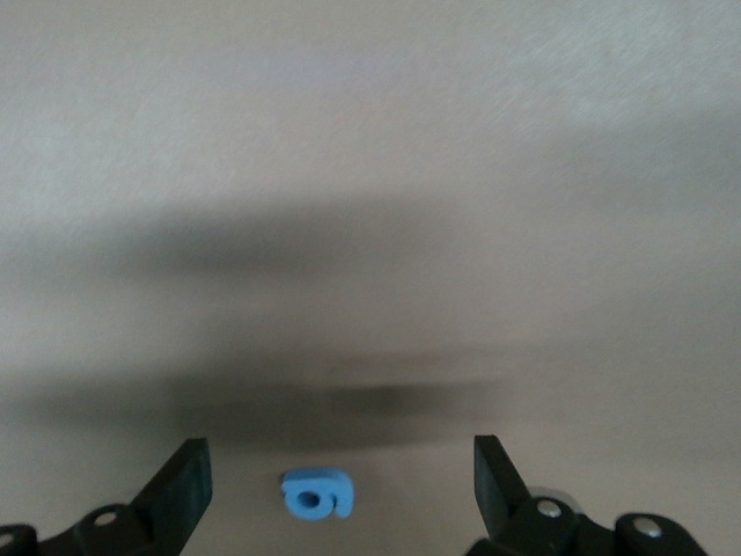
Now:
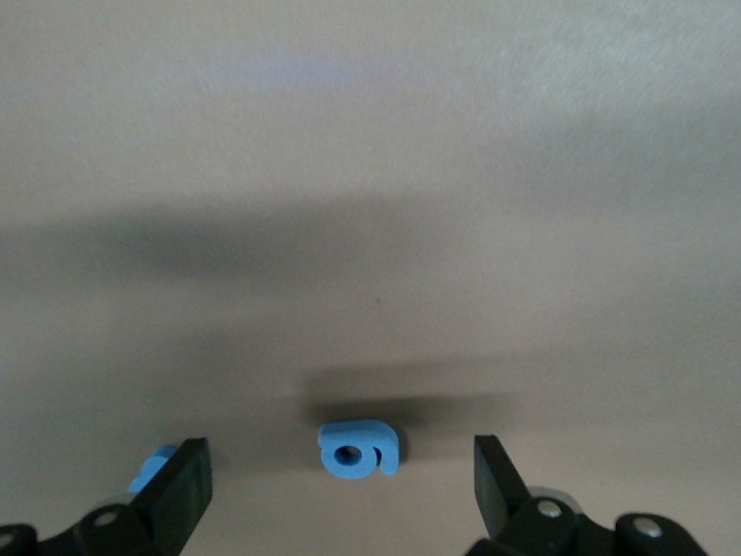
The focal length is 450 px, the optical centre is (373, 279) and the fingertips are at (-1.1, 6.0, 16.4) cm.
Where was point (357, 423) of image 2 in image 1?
[318, 470]
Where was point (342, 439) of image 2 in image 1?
[304, 484]
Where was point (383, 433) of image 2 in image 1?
[340, 481]
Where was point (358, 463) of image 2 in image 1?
[317, 507]
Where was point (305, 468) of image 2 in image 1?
[268, 510]
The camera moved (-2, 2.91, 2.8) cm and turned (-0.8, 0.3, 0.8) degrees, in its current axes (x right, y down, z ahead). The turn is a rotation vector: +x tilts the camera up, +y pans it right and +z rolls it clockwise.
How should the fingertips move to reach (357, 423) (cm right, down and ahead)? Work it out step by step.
In image 1: (318, 470)
Lens distortion: small
Corrected for the turn = (318, 470) rotated by (0.8, -0.3, -0.8) degrees = (319, 464)
Shift in y = 464 - 423 = 41 px
Pixels from centre = 464 - 279 = 185 px
Depth = (focal length * move down - pixels from centre * move ahead) / shift = (450 * 2.91 - 185 * 2.8) / 41 = (1309.5 - 518) / 41 = 791.5 / 41 = 19.3 cm
Right of the camera = (x - centre x) * depth / focal length = (357 - 373) * 19.3 / 450 = -0.7 cm
Down from the camera = (y - centre y) * depth / focal length = (423 - 279) * 19.3 / 450 = 6.2 cm
From the fingertips = (right, down, depth) - fingertips = (-0.7, 6.2, 19.3) - (-1.1, 6.0, 16.4) = (0.4, 0.2, 2.9) cm
Between the fingers? no
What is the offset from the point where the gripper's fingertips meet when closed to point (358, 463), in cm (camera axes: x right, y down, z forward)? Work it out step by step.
In image 1: (317, 507)
Lens distortion: small
Corrected for the turn = (317, 507) rotated by (0.8, -0.3, -0.8) degrees = (318, 500)
Shift in x = 318 - 358 = -40 px
Pixels from centre = 318 - 373 = -55 px
Depth = (focal length * move right - pixels from centre * move ahead) / shift = (450 * (-2) - (-55) * 2.8) / (-40) = (-900 - (-154)) / (-40) = -746 / (-40) = 18.6 cm
Right of the camera = (x - centre x) * depth / focal length = (358 - 373) * 18.6 / 450 = -0.6 cm
Down from the camera = (y - centre y) * depth / focal length = (463 - 279) * 18.6 / 450 = 7.6 cm
From the fingertips = (right, down, depth) - fingertips = (-0.6, 7.6, 18.6) - (-1.1, 6.0, 16.4) = (0.5, 1.6, 2.2) cm
Between the fingers? no
